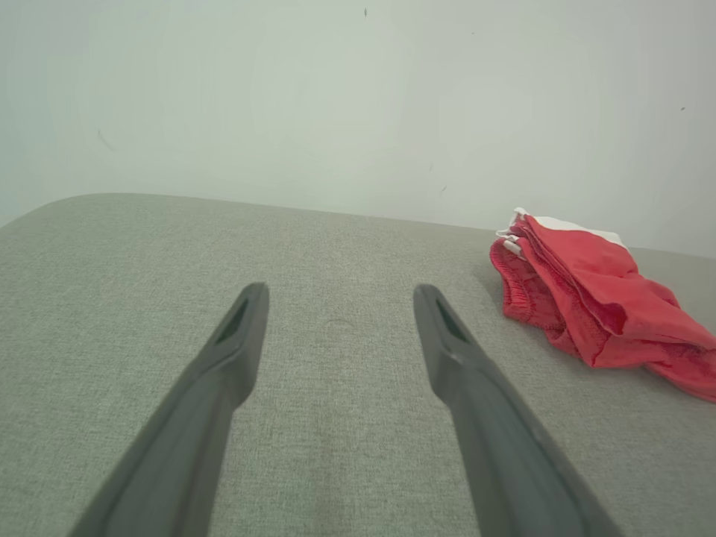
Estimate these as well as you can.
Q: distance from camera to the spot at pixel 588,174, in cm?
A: approximately 69.9 centimetres
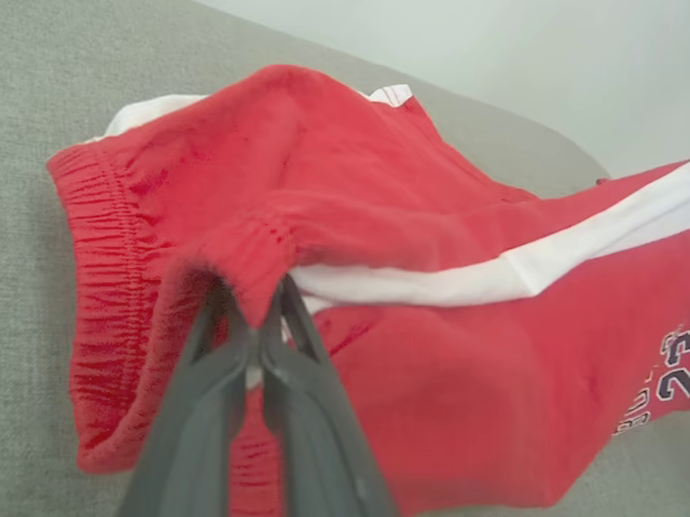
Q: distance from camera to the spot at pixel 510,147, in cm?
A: approximately 55.9 centimetres
